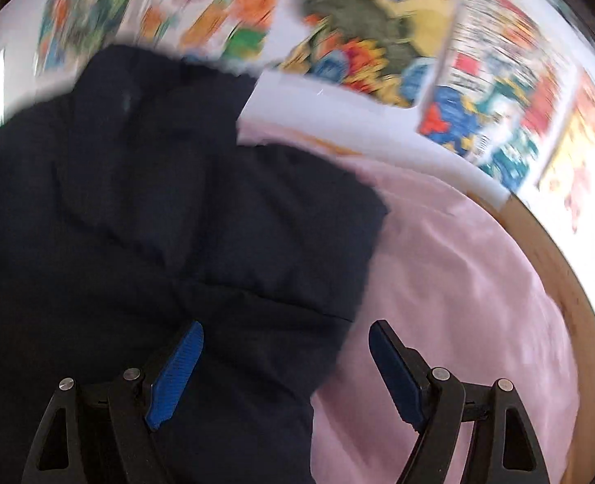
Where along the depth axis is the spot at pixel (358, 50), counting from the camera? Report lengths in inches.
11.1 in
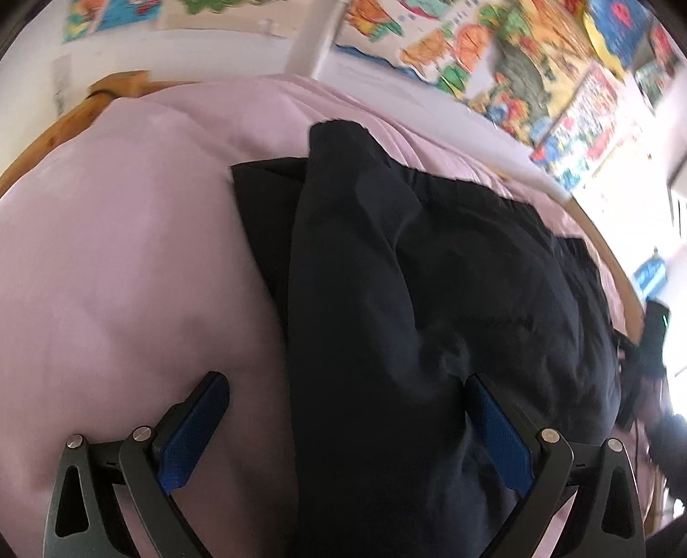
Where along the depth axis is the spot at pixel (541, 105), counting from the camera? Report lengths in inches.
17.0 in
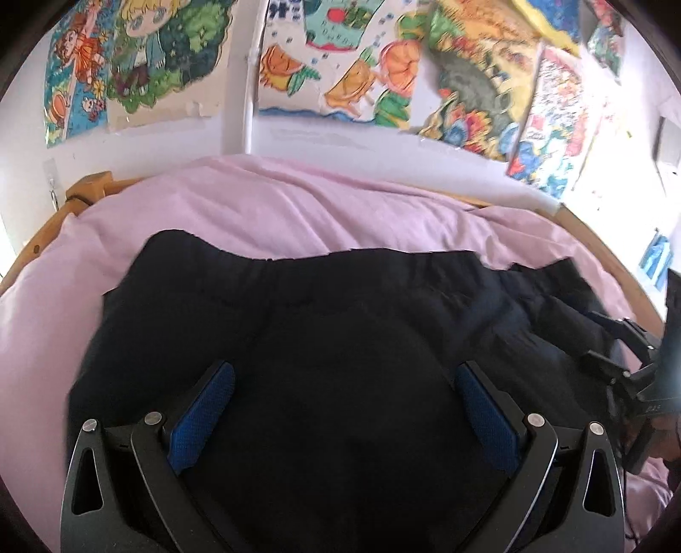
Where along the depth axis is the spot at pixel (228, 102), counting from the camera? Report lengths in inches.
12.8 in
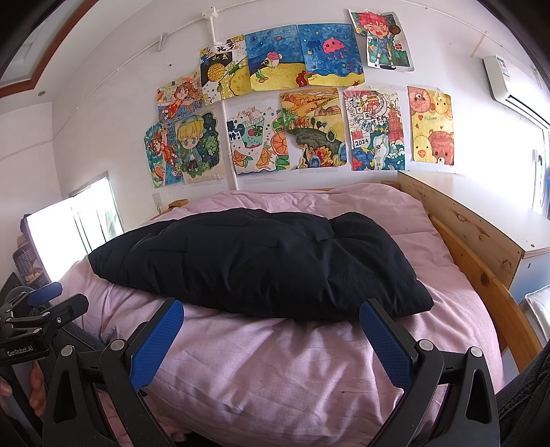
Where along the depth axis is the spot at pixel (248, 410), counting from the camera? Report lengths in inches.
5.1 in
